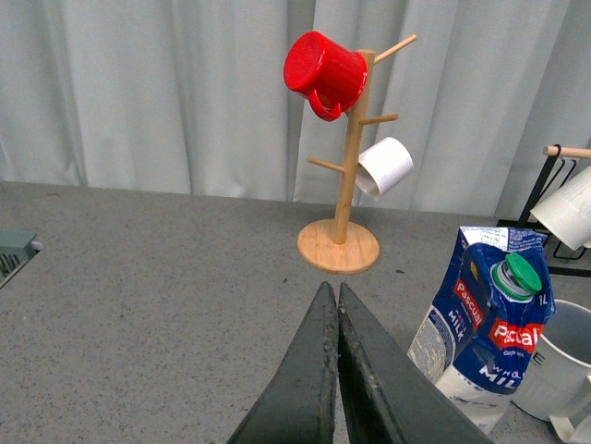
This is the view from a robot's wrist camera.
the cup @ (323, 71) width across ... 9.3 cm.
